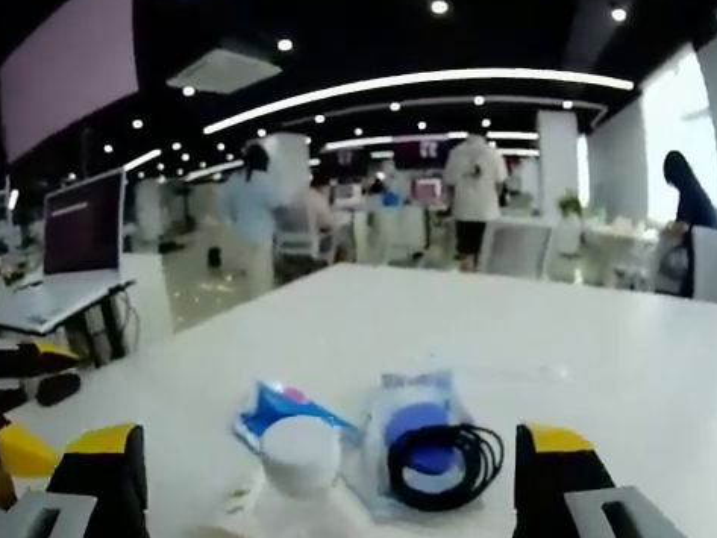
The range from the camera to the spot at [420, 511] is 9 inches.
Looking at the spot at [217, 346] and the spot at [531, 369], the camera sits closer to the spot at [531, 369].
The spot at [223, 315] and the spot at [531, 369] sit about 26 inches from each other.
The camera sees the spot at [223, 315] at a depth of 28 inches.
When the spot at [558, 205] and the spot at [528, 243] are compared by camera distance, the farther is the spot at [558, 205].
The depth at the spot at [229, 188] is 112 inches.
